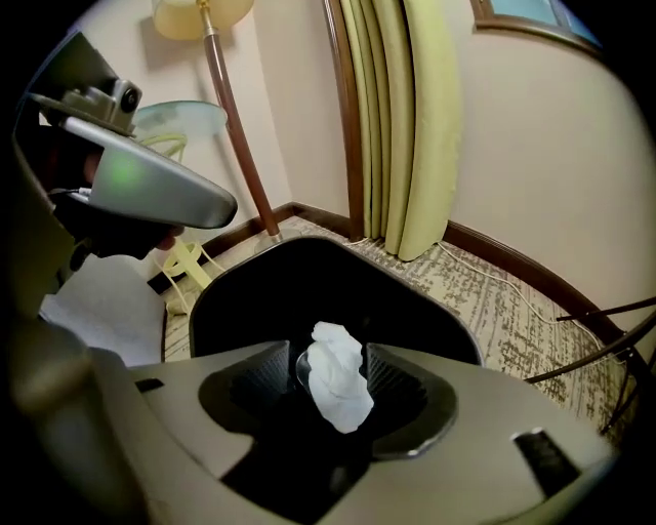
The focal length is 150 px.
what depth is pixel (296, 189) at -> 92.5 centimeters
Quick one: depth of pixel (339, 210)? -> 73.7 centimeters
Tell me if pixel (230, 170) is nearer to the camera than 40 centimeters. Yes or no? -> no
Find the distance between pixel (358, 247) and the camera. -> 70.0 centimeters
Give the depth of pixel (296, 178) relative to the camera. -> 86.0 centimeters
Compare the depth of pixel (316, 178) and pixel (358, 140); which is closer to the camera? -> pixel (358, 140)
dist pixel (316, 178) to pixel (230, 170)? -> 50.1 centimeters
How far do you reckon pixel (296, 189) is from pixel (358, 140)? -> 56.2 centimeters
